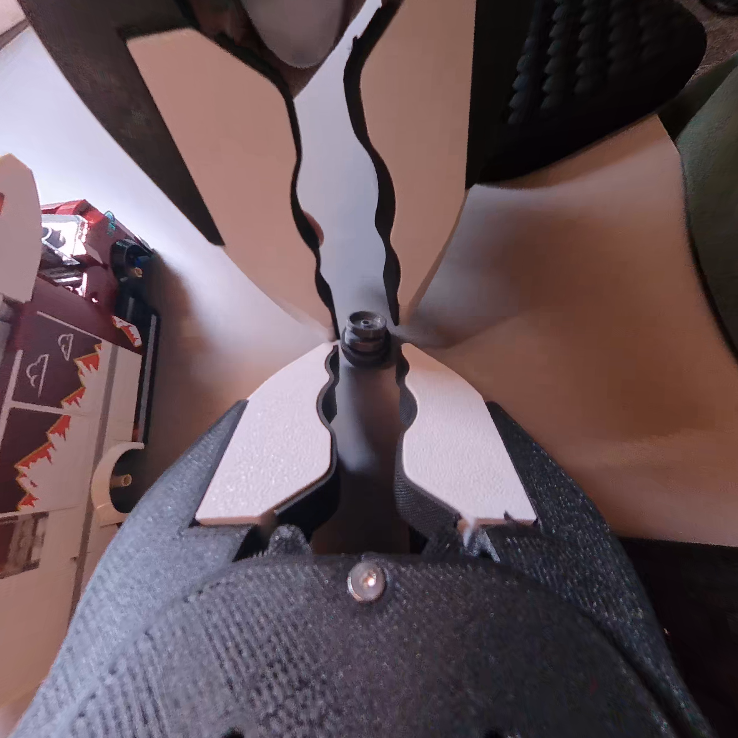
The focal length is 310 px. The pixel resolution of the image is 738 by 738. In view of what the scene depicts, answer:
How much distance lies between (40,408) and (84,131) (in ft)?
0.731

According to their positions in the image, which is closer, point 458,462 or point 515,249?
point 458,462

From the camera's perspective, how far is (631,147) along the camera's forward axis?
0.178m

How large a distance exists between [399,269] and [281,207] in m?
0.041

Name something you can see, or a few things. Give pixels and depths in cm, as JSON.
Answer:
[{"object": "black rubber tyre", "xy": [364, 339], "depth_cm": 13.2}, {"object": "pale bench", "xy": [579, 359], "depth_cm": 14.4}]

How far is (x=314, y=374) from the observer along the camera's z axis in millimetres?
106

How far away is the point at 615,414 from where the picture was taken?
0.136 m

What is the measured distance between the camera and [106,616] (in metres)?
0.049

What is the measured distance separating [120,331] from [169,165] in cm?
9.8

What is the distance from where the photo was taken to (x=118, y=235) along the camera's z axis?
153 mm

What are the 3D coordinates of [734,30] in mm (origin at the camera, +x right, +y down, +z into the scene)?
(1492, -1380, 1264)

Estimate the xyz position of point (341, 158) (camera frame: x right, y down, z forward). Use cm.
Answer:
(-1.7, -12.9, 19.0)

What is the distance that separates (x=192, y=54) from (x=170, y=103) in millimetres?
10

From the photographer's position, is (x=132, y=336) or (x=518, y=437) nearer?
(x=518, y=437)

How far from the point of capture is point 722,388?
0.136m

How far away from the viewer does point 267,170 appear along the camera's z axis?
0.076 m

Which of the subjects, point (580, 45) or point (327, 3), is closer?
point (327, 3)

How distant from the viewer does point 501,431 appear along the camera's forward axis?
84 millimetres
